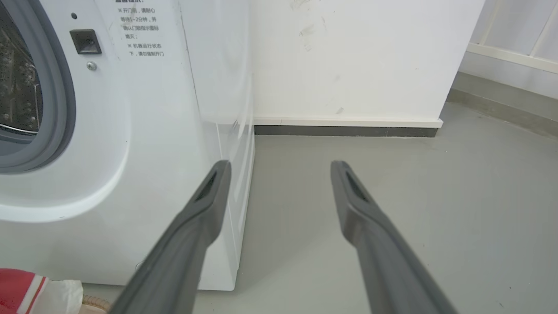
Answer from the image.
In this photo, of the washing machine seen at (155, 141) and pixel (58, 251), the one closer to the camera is the washing machine seen at (155, 141).
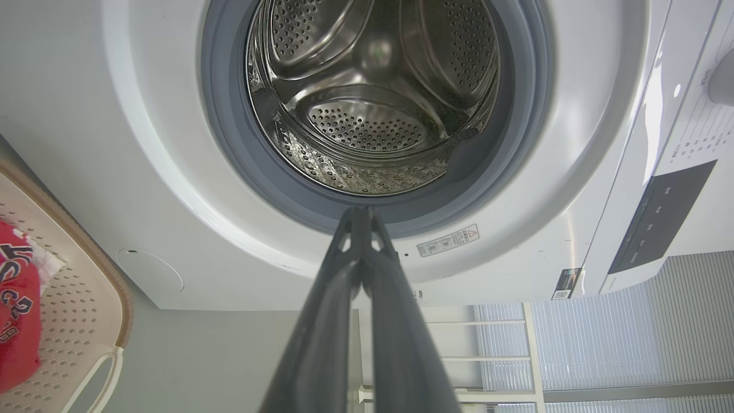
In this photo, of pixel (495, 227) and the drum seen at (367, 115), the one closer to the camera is pixel (495, 227).
